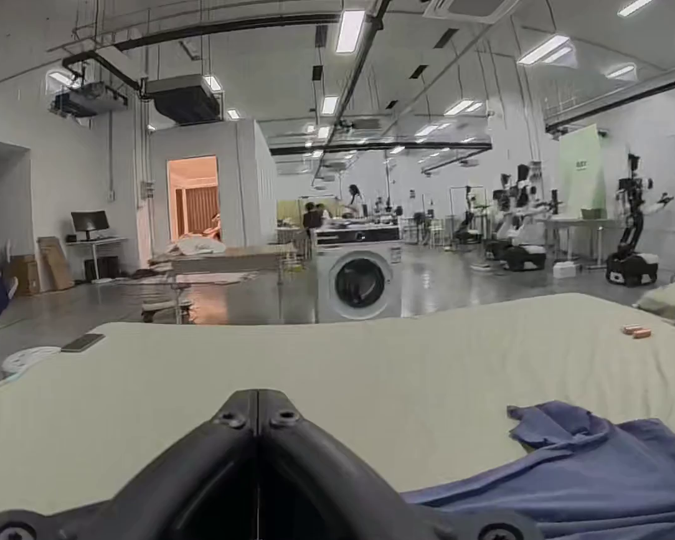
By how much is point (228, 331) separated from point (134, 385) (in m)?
0.456

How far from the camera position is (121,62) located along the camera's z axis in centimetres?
375.4

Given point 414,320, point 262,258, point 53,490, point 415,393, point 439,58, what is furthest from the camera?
point 439,58

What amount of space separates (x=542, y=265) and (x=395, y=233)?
366.0 cm

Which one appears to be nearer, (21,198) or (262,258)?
(262,258)

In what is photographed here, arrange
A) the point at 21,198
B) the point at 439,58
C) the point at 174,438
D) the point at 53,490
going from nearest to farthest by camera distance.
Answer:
1. the point at 53,490
2. the point at 174,438
3. the point at 21,198
4. the point at 439,58

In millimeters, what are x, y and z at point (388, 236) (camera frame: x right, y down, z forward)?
(354, -220, 2409)

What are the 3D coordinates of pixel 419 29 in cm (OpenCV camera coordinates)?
(221.5, -547.7, 695.9)

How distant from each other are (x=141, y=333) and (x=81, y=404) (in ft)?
1.706

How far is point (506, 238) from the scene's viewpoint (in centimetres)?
534.6

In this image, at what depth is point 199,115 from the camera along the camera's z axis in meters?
6.184

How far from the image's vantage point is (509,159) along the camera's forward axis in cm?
680.9

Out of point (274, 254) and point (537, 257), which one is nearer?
point (274, 254)

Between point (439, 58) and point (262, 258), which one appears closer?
point (262, 258)

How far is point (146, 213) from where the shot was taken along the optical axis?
639.9cm

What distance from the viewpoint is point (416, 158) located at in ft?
28.420

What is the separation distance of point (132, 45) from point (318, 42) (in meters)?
4.900

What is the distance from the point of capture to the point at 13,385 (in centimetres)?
56.1

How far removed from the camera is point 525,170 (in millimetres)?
4878

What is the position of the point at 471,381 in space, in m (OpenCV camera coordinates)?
(0.307, 0.249, 0.751)

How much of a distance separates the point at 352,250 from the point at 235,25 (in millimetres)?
4037

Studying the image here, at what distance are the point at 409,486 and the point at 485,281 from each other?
14.633 feet

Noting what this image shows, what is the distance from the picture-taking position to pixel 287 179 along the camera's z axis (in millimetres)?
8488
